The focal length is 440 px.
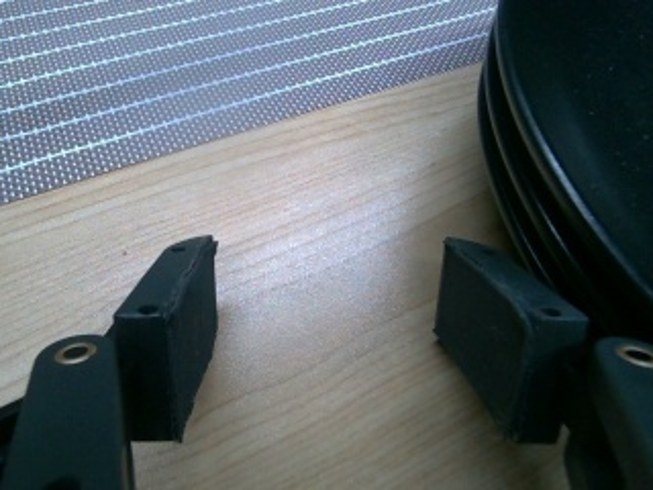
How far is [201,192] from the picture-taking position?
12.4 cm

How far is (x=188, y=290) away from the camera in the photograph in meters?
0.07

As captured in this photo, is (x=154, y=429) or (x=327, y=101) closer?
(x=154, y=429)

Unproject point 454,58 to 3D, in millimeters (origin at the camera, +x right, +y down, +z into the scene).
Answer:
(47, -70, 171)

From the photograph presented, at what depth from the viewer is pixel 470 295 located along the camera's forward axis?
0.275 ft

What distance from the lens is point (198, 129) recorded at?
0.448 feet

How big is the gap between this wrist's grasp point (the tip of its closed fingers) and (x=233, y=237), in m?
0.03

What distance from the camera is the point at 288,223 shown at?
0.12 metres

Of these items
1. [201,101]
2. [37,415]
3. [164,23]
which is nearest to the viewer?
[37,415]

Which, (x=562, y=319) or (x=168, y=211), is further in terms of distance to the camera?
(x=168, y=211)

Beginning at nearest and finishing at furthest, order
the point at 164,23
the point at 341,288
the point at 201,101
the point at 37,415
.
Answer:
the point at 37,415
the point at 341,288
the point at 201,101
the point at 164,23

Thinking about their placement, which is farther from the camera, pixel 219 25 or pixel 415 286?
pixel 219 25

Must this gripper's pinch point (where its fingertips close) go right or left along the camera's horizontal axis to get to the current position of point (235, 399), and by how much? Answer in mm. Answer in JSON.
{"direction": "left", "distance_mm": 20}

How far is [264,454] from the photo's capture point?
0.09m

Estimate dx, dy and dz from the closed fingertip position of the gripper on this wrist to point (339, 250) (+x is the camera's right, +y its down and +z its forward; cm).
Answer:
(0.3, -0.6, 0.7)

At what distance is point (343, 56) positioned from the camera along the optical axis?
0.16m

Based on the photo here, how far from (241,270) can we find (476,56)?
0.13 metres

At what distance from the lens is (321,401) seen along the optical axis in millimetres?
98

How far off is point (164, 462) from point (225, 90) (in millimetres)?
114

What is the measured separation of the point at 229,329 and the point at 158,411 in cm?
3.8

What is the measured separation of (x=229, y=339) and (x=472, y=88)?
12.4cm

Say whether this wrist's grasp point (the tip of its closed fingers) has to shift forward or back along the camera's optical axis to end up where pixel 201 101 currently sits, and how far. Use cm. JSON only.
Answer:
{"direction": "forward", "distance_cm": 3.0}

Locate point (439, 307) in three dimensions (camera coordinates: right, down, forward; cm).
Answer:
(2.6, 1.5, 10.7)

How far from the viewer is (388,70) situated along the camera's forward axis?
162mm

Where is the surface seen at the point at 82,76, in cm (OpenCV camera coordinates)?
(-8.3, -5.7, 14.3)

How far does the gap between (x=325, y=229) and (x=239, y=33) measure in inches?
3.64

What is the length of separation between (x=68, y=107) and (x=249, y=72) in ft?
0.20
